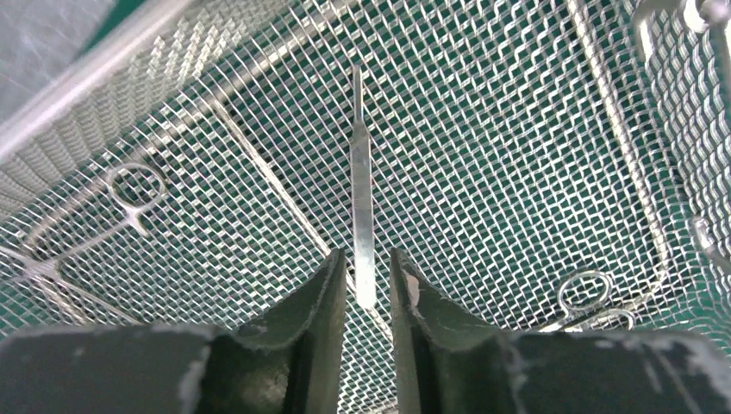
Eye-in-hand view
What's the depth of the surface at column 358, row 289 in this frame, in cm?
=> 20.2 centimetres.
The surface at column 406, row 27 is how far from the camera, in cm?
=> 15.6 centimetres.
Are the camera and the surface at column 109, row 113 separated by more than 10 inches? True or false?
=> False.
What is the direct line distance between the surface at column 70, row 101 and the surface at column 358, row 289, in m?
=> 0.146 metres.
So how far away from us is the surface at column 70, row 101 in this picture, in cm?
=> 10.7 centimetres.
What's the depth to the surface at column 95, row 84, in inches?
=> 4.1 inches.
